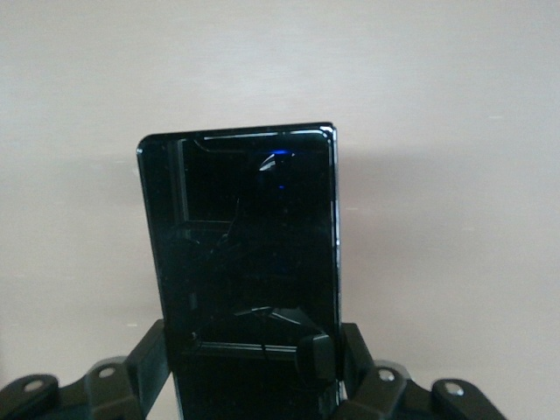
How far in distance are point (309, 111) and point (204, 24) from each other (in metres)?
0.08

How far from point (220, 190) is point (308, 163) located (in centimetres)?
3.1

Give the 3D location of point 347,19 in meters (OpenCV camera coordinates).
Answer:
(0.037, -0.110, 0.192)

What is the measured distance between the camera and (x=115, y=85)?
0.20 metres

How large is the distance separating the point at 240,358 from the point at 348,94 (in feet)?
0.51

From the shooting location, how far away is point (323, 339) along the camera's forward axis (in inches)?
5.04

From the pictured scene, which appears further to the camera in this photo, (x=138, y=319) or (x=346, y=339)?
(x=138, y=319)

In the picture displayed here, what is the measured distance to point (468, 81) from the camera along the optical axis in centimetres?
19.8

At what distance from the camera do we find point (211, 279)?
124 mm

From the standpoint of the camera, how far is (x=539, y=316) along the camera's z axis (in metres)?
0.23

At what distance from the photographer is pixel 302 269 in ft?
0.40

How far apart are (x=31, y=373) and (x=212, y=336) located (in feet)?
0.70

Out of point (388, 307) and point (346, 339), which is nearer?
point (346, 339)

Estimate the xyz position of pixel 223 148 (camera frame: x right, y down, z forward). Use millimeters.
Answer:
(-20, -21, 113)

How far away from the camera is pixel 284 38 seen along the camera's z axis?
19.5 centimetres

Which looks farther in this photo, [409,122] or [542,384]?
[542,384]

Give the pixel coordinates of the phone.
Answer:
[240, 236]

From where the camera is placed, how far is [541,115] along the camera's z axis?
201 mm
